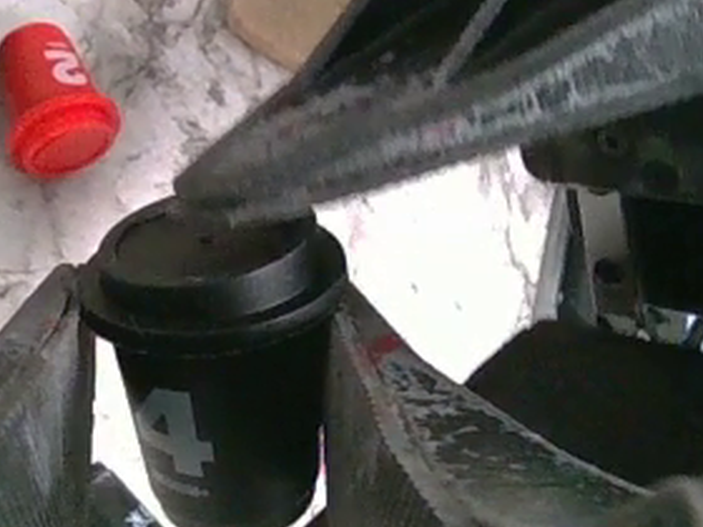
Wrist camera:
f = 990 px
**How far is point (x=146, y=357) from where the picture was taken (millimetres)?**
125 millimetres

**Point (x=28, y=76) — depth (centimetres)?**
28.9 centimetres

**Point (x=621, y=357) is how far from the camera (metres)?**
0.176 metres

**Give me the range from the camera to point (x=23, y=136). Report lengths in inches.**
11.3 inches

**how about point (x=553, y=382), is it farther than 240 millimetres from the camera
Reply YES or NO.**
NO

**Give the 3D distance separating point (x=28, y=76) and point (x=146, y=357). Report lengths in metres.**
0.192 metres

